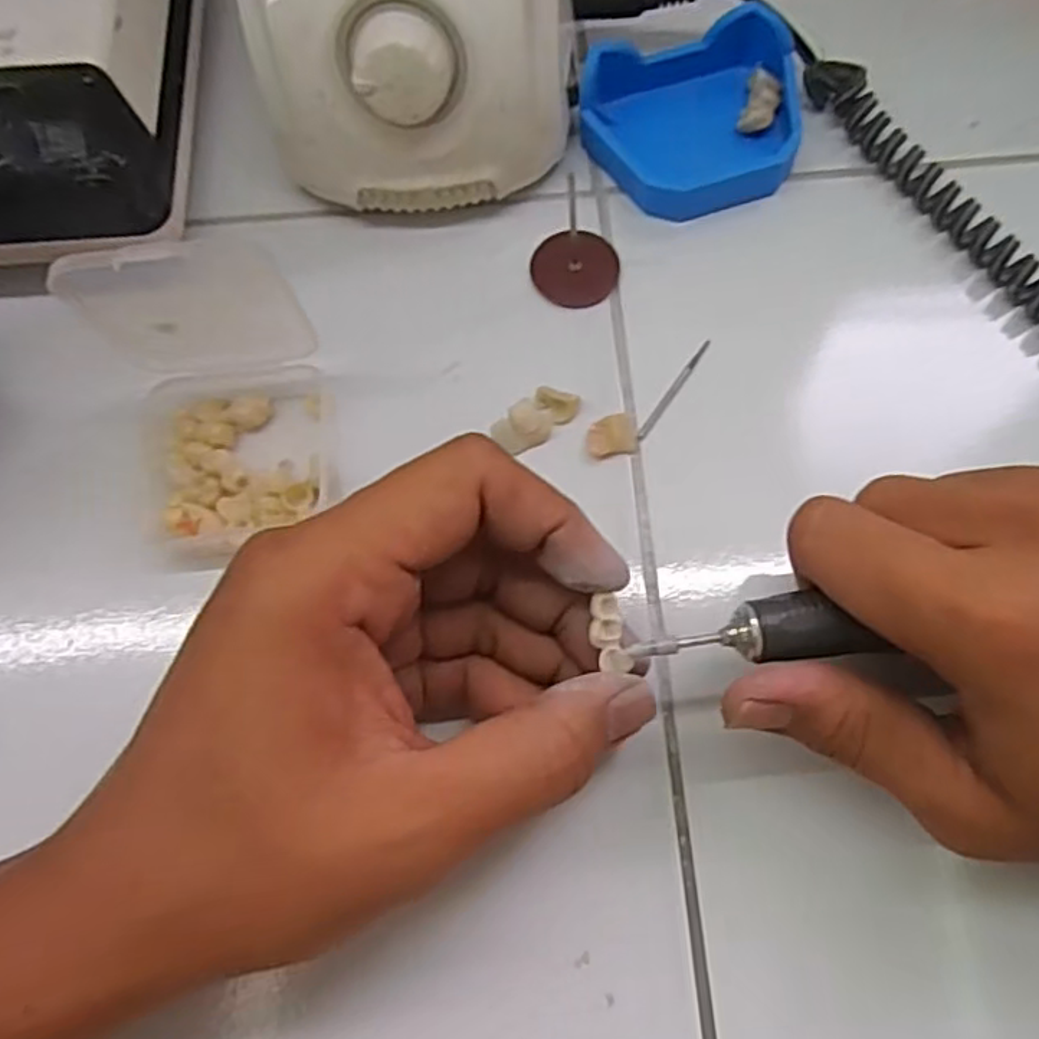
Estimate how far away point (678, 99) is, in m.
0.279
